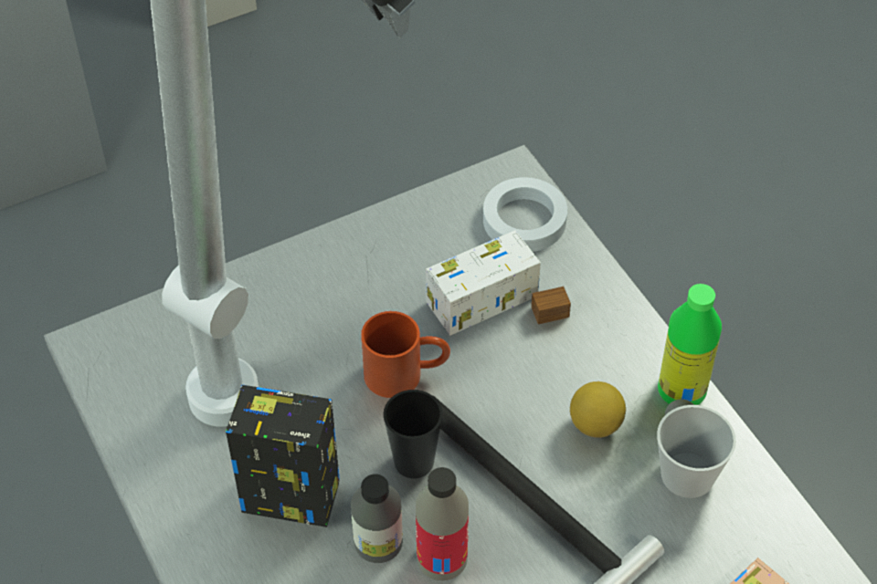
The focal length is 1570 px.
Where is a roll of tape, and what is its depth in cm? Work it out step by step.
Position in the image: (530, 192)
Edge pixels: (485, 200), (566, 224)
Size in pixels = sqrt((566 - 485)^2 + (224 - 200)^2) = 84 px
True size: about 11.2 cm
Depth = focal length * true size / size in pixels = 1570 * 11.2 / 84 = 209.3 cm
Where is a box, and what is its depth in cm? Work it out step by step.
Position in the image: (482, 282)
Edge pixels: (429, 306), (537, 257)
Size in pixels = sqrt((537 - 429)^2 + (306 - 257)^2) = 119 px
True size: about 14.8 cm
Depth = focal length * true size / size in pixels = 1570 * 14.8 / 119 = 195.3 cm
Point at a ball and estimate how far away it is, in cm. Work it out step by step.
Position in the image: (597, 409)
Edge pixels: (578, 389), (618, 429)
Size in pixels = sqrt((618 - 578)^2 + (429 - 389)^2) = 57 px
True size: about 6.6 cm
Depth = focal length * true size / size in pixels = 1570 * 6.6 / 57 = 181.8 cm
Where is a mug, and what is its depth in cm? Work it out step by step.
Position in the image: (391, 341)
Edge pixels: (368, 320), (419, 379)
Size in pixels = sqrt((419 - 368)^2 + (379 - 320)^2) = 78 px
True size: about 9.5 cm
Depth = focal length * true size / size in pixels = 1570 * 9.5 / 78 = 191.2 cm
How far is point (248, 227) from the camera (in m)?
3.139
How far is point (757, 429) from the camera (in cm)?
283.4
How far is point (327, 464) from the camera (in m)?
1.739
